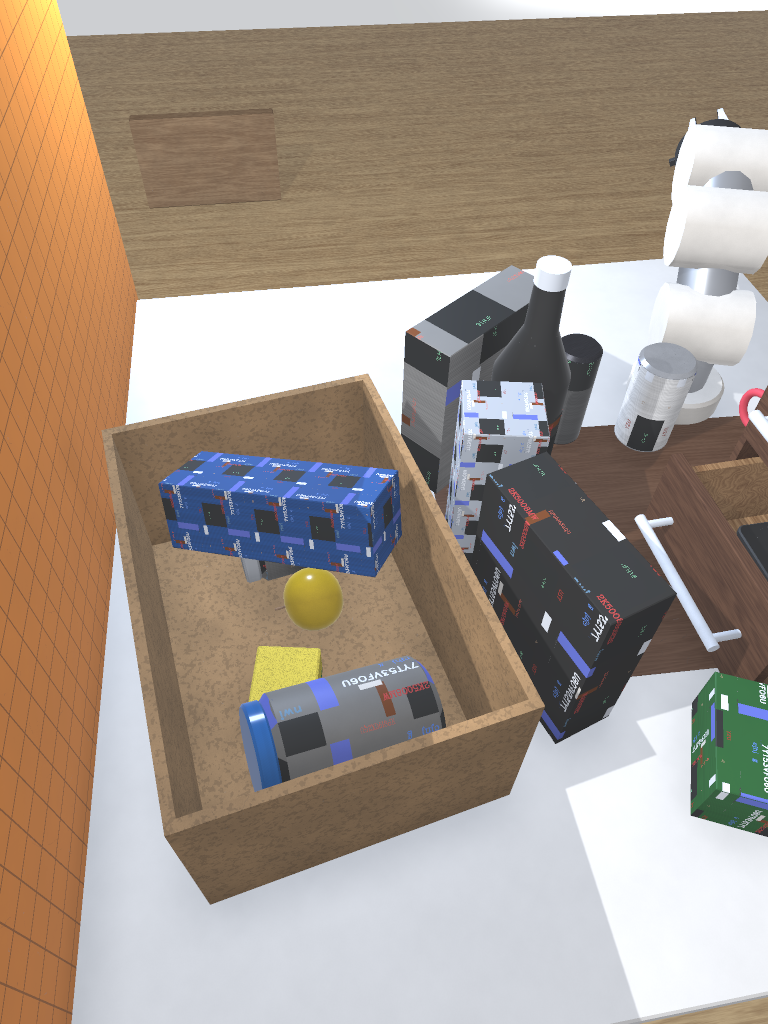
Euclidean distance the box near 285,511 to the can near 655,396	0.478 m
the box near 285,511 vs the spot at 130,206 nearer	the box near 285,511
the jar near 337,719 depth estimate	0.549 m
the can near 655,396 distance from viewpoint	0.845 m
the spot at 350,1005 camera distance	0.536 m
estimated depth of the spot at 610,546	0.558 m
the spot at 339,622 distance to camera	0.744 m
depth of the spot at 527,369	0.686 m
